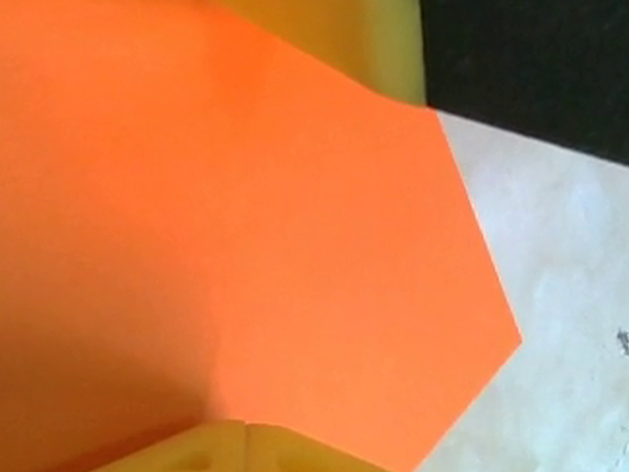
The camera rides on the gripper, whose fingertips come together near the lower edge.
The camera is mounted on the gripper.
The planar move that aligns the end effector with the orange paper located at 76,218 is 0.02 meters to the left and 0.03 meters up.
